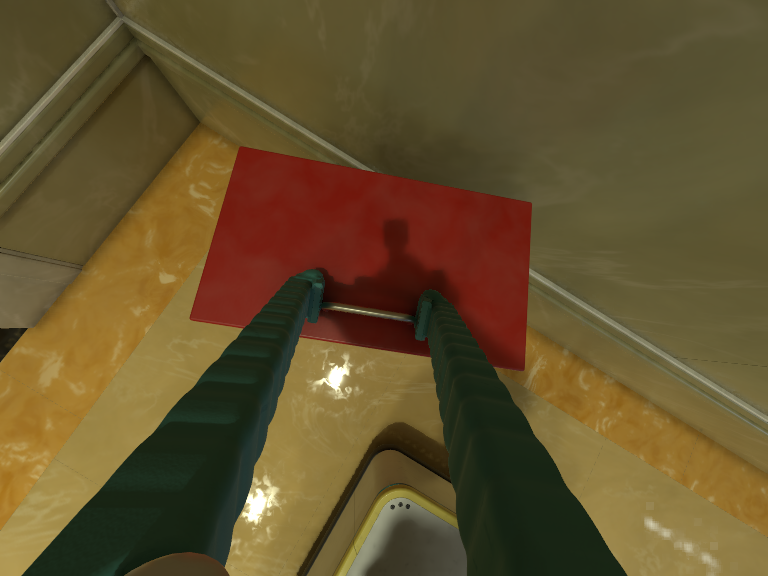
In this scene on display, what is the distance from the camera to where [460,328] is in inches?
8.11

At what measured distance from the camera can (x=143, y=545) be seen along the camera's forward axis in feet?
0.152

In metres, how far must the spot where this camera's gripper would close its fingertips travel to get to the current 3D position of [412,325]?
0.053

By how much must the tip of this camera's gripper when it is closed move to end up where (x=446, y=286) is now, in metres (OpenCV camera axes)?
(0.084, -0.018, 0.029)

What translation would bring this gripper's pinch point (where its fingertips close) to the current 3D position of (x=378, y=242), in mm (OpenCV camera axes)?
(8, -67, 32)

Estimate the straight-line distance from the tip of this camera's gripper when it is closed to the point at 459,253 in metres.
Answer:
0.121

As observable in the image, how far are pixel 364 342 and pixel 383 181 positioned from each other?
0.616 feet

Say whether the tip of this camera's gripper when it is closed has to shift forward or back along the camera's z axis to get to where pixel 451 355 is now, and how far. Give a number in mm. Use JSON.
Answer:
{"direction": "back", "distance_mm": 143}

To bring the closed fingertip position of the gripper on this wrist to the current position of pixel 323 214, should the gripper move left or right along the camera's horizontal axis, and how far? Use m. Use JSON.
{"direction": "left", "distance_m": 0.054}

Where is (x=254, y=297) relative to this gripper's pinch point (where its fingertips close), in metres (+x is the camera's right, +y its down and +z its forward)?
(-0.120, -0.006, 0.006)

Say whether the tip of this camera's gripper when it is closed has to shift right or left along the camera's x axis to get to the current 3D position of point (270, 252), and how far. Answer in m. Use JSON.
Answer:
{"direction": "left", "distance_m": 0.108}

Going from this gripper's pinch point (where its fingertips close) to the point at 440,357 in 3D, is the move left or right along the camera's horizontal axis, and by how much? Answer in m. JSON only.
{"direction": "right", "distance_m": 0.048}

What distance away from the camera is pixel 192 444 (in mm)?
68

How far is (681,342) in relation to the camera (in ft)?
1.796

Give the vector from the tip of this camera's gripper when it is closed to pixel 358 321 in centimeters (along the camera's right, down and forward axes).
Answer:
(-1.3, 2.0, 1.2)

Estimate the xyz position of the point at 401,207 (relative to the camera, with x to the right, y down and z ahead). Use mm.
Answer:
(20, -94, 346)

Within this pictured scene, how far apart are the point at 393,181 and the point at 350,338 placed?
189 mm

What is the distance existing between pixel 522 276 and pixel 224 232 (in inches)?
13.21

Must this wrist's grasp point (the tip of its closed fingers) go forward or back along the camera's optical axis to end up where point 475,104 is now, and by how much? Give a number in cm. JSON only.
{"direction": "forward", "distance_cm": 3.8}

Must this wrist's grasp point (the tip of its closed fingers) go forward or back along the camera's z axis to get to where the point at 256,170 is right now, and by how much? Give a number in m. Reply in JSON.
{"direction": "forward", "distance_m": 0.034}
